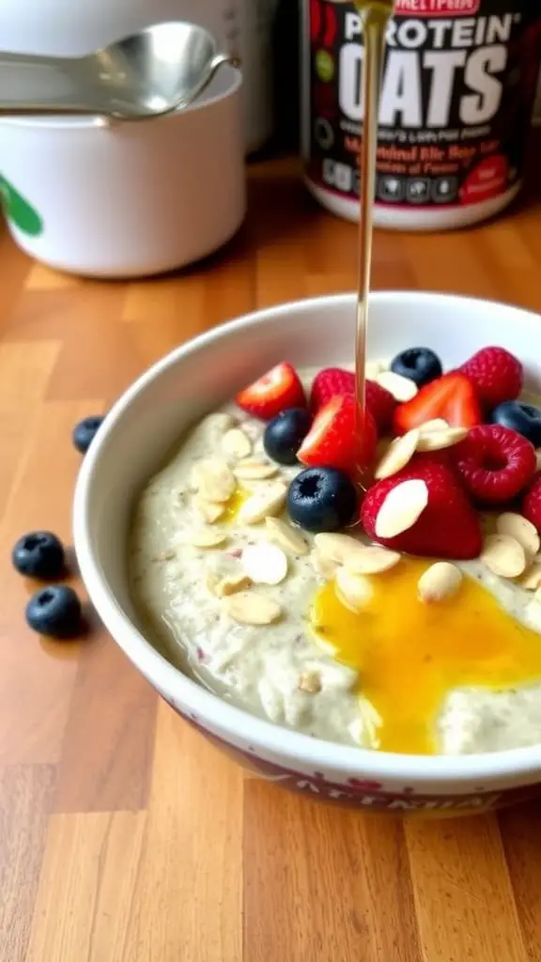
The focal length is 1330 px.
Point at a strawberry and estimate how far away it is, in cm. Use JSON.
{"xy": [436, 518], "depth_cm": 29.3}
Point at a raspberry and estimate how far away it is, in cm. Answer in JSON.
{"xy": [494, 463], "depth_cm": 31.4}
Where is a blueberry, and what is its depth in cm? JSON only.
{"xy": [321, 499], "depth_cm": 30.1}
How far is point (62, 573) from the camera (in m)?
0.34
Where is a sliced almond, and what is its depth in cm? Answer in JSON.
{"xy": [401, 508], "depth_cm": 29.4}
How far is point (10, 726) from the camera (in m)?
0.30
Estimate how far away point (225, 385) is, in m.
0.35
